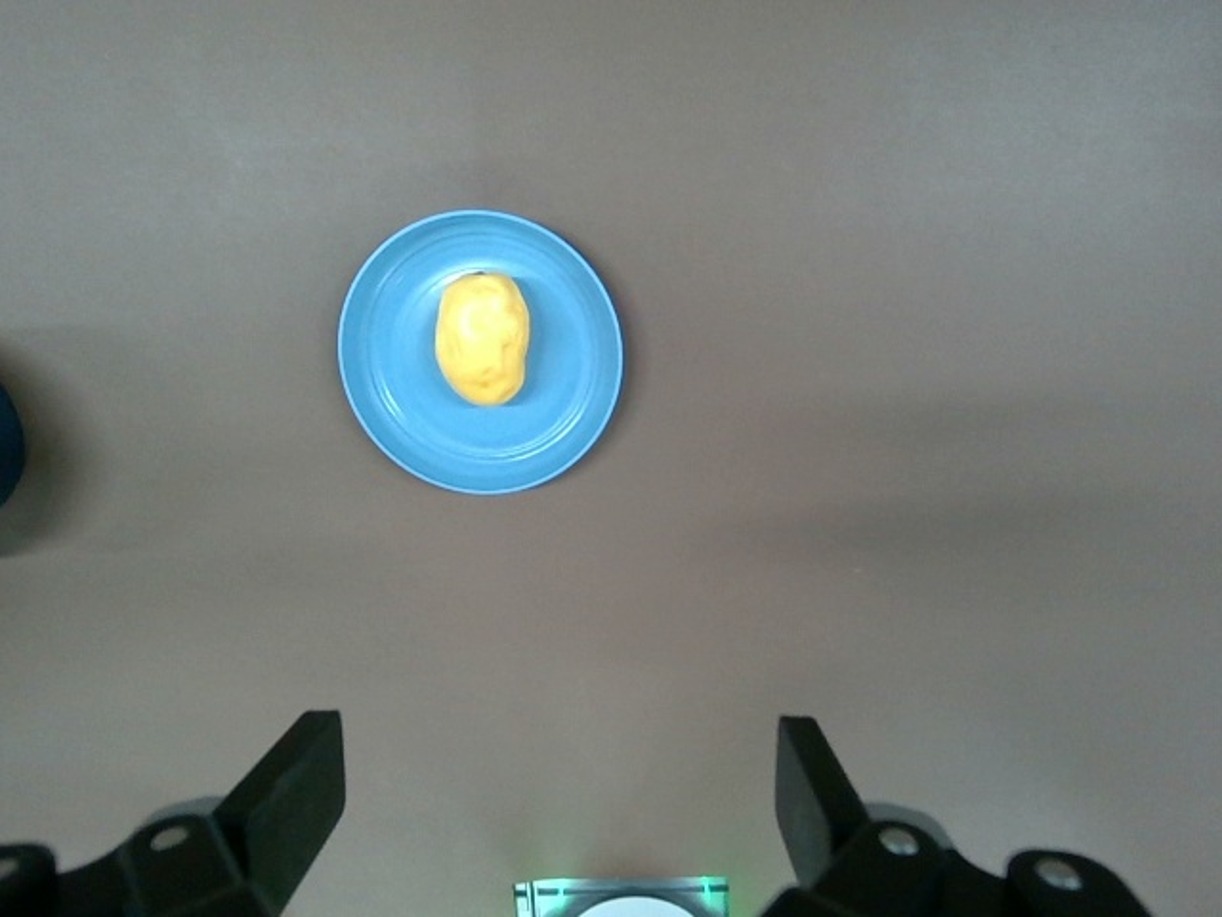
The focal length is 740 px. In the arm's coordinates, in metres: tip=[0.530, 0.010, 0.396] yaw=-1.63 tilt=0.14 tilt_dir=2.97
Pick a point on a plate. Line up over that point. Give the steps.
Plate: at (464, 447)
Going straight down, the gripper lands at: (603, 412)
Error right in the image: about -0.103 m
Error up in the image: about -0.029 m
Image right, in the arm's axes = (cos(yaw), sin(yaw)) = (cos(-1.63), sin(-1.63)) = (-0.059, -0.998)
Image up, in the arm's axes = (-sin(yaw), cos(yaw)) = (0.998, -0.059)
Move = error right * image right + error up * image up = -0.103 * (-0.059, -0.998) + (-0.029) * (0.998, -0.059) = (-0.023, 0.105) m
Target = tip + move = (0.530, 0.010) + (-0.023, 0.105) = (0.507, 0.115) m
Distance to move = sqrt((-0.023)^2 + 0.105^2) = 0.107 m
Lined up before moving (within 0.02 m)? 0.107 >= 0.02, so no
